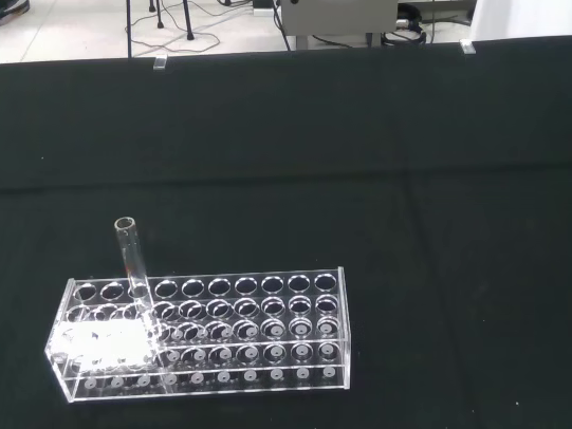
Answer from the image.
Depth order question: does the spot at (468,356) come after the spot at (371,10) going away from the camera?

No.

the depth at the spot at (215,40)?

Looks like 255.4 centimetres.

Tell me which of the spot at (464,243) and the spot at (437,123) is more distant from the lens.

Probably the spot at (437,123).

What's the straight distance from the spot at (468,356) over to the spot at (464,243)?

approx 15.1 centimetres

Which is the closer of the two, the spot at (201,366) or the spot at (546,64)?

The spot at (201,366), it seems.

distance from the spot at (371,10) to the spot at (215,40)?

roughly 71.6 centimetres

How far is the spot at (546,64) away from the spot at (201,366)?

It's about 72.6 centimetres.

